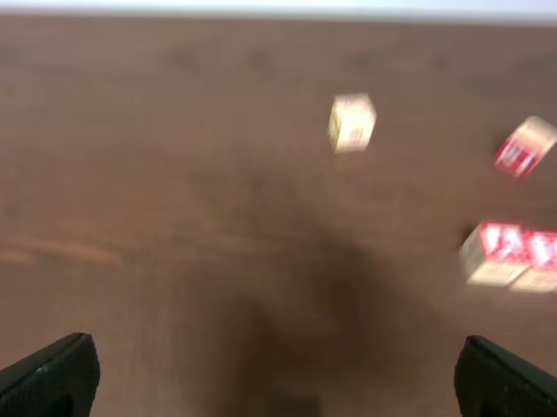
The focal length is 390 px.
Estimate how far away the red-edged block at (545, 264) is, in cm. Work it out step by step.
Physical size ≈ 4.1 cm
Edges: (544, 290), (548, 231)
Size in pixels = √((548 − 544)² + (290 − 231)²) = 59 px
Depth = focal length × physical size ÷ size in pixels = 390 × 4.1 ÷ 59 = 27.1 cm
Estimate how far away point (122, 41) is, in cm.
43.9
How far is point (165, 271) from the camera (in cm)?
27.6
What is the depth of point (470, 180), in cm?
33.6
